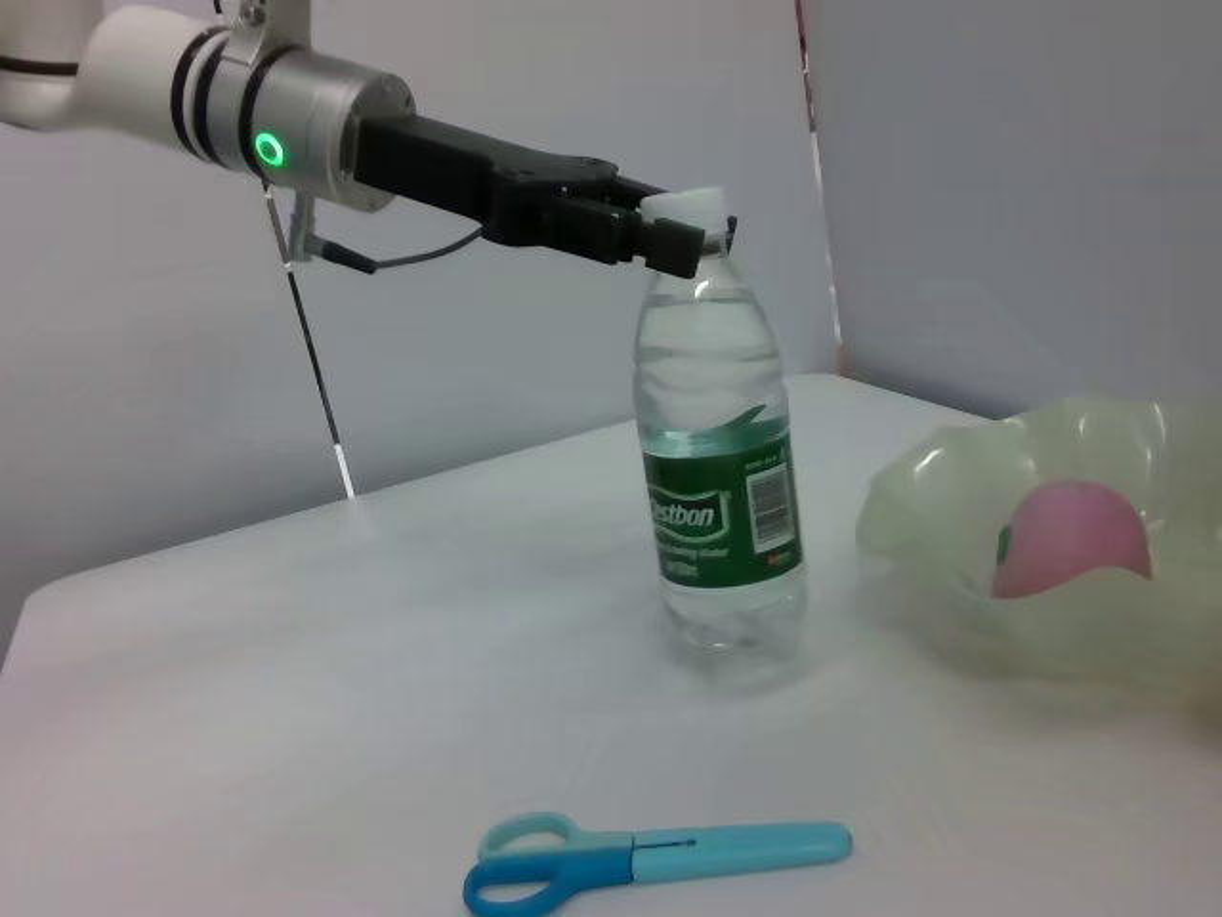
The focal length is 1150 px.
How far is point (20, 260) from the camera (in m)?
0.750
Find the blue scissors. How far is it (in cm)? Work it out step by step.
Pixel: (587, 860)
Edges: (476, 864), (820, 864)
Apparent size = 820 - 476 = 344 px
Real size ≈ 11.3 cm
Distance from the camera = focal length × real size / apparent size = 1150 × 11.3 / 344 = 37.8 cm
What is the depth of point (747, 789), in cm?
41.0
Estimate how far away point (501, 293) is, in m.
0.851
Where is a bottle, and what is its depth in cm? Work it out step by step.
Pixel: (711, 400)
Edges: (687, 192), (738, 648)
Apparent size = √((738 - 687)² + (648 - 192)²) = 459 px
Real size ≈ 18.5 cm
Distance from the camera = focal length × real size / apparent size = 1150 × 18.5 / 459 = 46.4 cm
